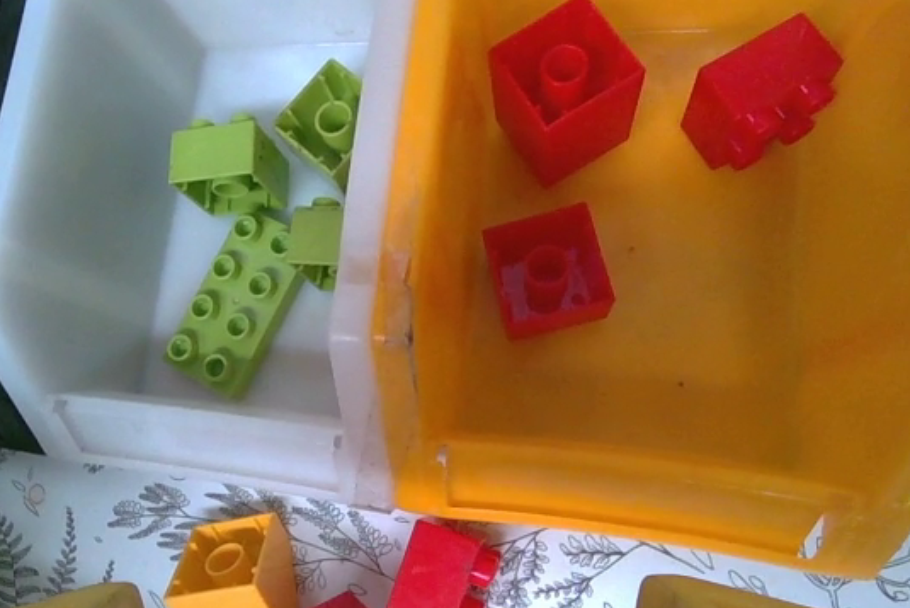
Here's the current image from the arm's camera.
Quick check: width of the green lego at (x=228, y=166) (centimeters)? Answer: approximately 4.2 cm
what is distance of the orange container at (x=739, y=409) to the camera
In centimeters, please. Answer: approximately 19.7 cm
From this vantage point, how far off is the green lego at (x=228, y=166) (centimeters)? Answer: approximately 22.1 cm
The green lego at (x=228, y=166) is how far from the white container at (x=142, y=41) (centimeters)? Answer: approximately 5.9 cm
